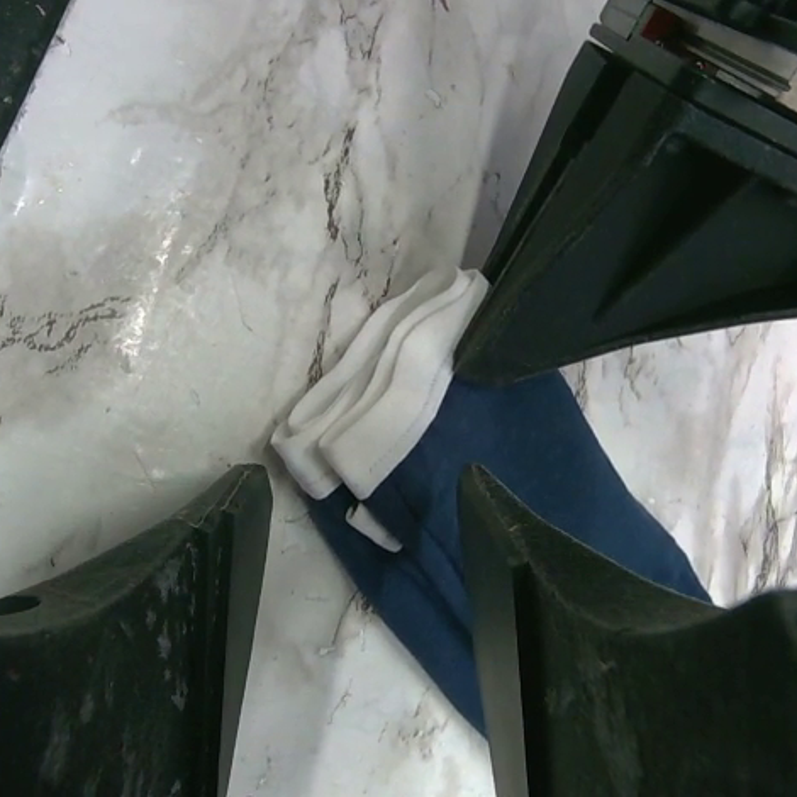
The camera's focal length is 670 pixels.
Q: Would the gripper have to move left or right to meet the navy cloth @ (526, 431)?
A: right
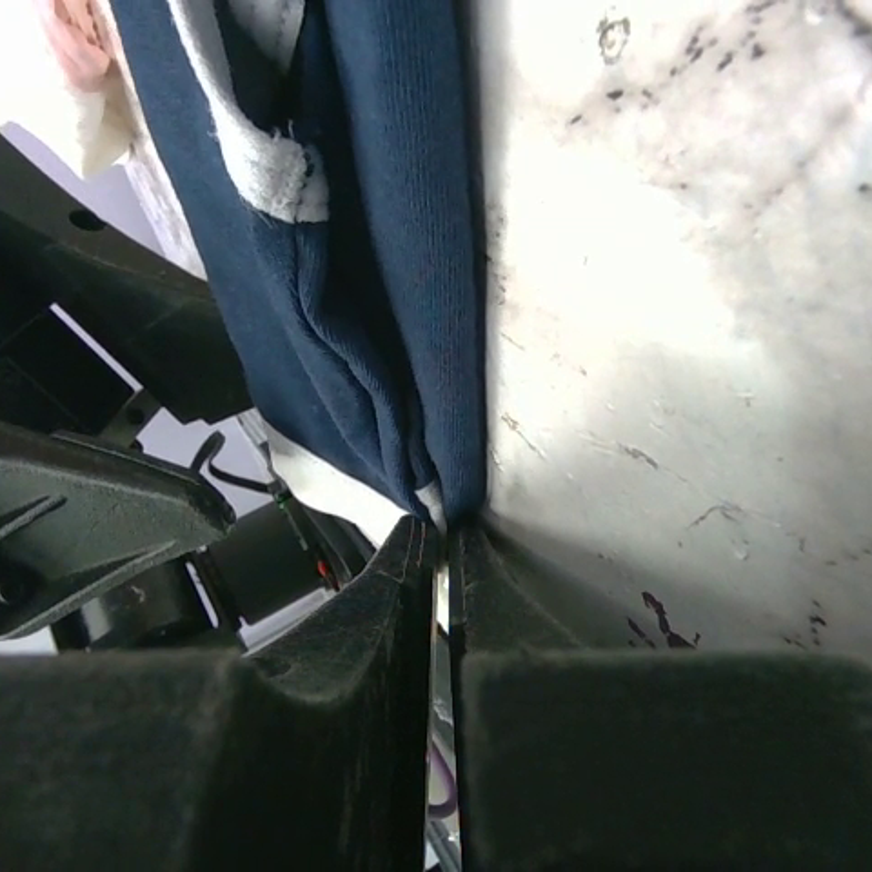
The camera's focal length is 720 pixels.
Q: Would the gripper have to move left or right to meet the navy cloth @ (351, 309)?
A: left
